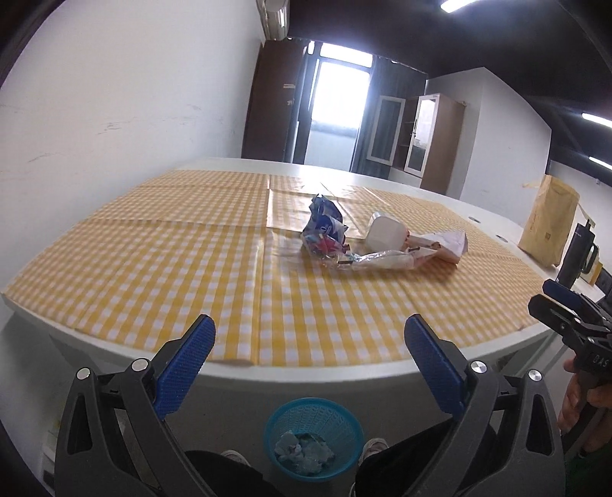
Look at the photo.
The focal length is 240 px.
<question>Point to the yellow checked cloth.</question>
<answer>(191, 267)</answer>
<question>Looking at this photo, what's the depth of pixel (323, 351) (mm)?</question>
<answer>196 millimetres</answer>
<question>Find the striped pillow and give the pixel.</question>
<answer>not in this picture</answer>
